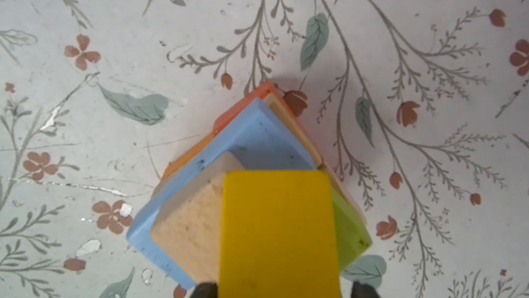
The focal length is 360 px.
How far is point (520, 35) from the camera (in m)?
0.163
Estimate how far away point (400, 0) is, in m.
0.153
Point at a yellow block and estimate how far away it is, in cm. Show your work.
Position in the image: (279, 297)
Opposite edges: (220, 267), (338, 267)
Size in pixels = 338 - 220 = 118 px
True size ≈ 2.8 cm
Distance = focal length * true size / size in pixels = 360 * 2.8 / 118 = 8.5 cm
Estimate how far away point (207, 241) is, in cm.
10.3
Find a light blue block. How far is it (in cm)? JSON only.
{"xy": [262, 143], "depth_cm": 11.4}
